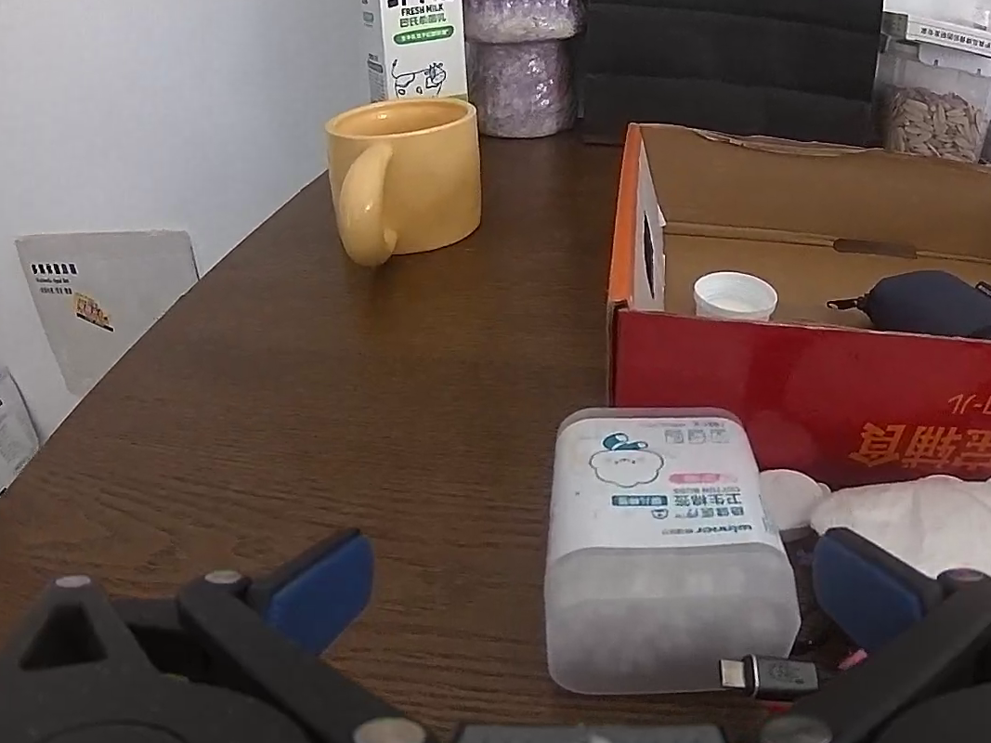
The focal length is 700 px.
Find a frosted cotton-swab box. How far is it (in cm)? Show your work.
Position in the image: (664, 552)
Edge pixels: (547, 552), (785, 552)
Apparent size = 785 - 547 = 238 px
True size ≈ 6.2 cm
Distance from the camera = focal length × true size / apparent size = 700 × 6.2 / 238 = 18.2 cm
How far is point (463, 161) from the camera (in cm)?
39.7
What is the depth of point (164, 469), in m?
0.25
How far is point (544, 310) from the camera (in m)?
0.35
